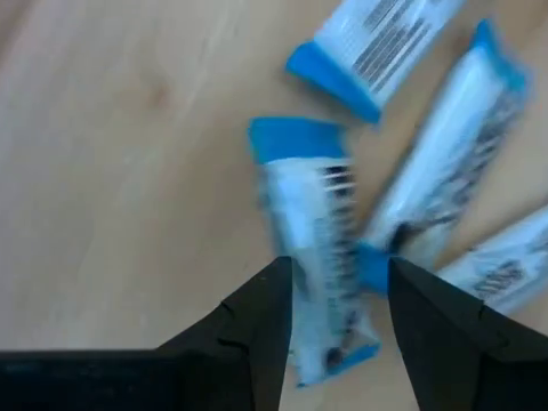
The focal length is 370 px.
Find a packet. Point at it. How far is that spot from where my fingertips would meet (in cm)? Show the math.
Where the fingertips would meet: at (342, 273), depth ≈ 11.0 cm
Packet: at (303, 160), depth ≈ 10.2 cm
Ahead = object depth - fingertip depth = 10.2 - 11.0 = -0.8 cm
Right of the fingertips ≈ -1.1 cm
Down from the fingertips ≈ -3.2 cm
Straight-line distance = sqrt(ahead^2 + right^2 + down^2) = sqrt((-0.8)^2 + (-1.1)^2 + (-3.2)^2) = 3.5 cm
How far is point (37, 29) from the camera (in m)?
0.09
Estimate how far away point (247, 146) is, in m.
0.11
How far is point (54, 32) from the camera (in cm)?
9.2
